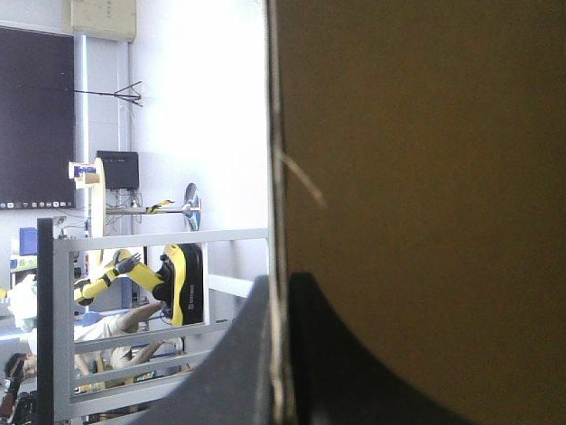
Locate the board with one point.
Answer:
[430,177]

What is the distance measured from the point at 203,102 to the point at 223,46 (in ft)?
1.383

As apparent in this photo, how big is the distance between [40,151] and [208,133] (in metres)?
2.175

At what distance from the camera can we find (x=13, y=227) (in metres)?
3.988

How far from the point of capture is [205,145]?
2.867m

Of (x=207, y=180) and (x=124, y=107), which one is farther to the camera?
(x=124, y=107)

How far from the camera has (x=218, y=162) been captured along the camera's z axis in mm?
2675

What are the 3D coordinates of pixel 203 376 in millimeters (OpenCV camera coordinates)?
(-13, 26, 74)

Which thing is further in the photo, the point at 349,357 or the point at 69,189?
the point at 69,189

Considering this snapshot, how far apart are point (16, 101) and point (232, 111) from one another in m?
2.641

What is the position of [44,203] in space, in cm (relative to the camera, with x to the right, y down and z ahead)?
(-217.1, -8.5, 409.4)

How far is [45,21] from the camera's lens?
4.116m

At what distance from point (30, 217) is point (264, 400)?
14.999 ft

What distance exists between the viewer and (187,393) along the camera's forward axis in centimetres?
6.9

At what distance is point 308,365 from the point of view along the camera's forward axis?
0.076 metres

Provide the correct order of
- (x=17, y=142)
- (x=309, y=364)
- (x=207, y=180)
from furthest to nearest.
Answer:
(x=17, y=142) > (x=207, y=180) > (x=309, y=364)

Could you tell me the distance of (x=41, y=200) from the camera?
4.087m

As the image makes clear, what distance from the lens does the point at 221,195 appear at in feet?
8.664
